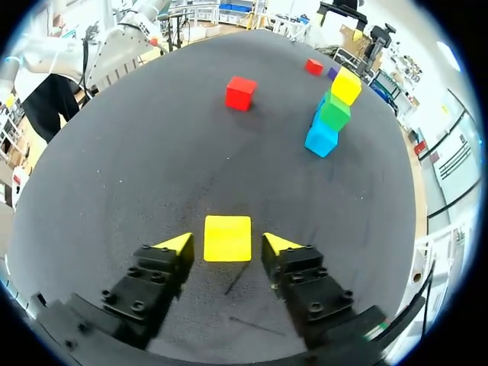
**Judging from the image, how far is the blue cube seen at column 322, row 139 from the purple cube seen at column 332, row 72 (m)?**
0.313

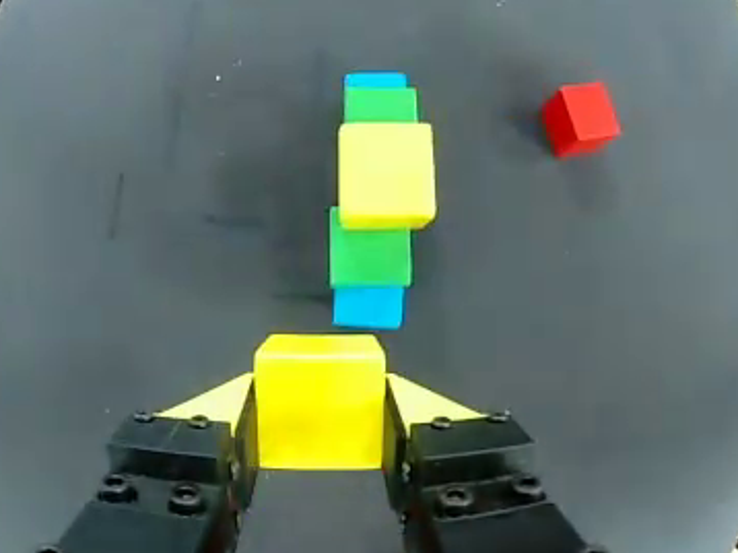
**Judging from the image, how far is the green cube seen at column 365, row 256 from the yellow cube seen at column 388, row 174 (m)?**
0.038

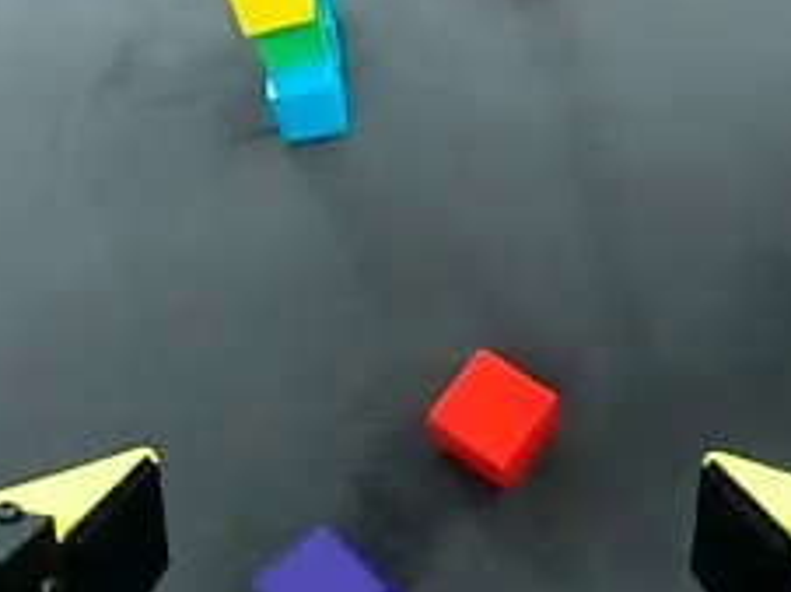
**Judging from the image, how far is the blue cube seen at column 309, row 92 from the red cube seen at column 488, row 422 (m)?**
0.166

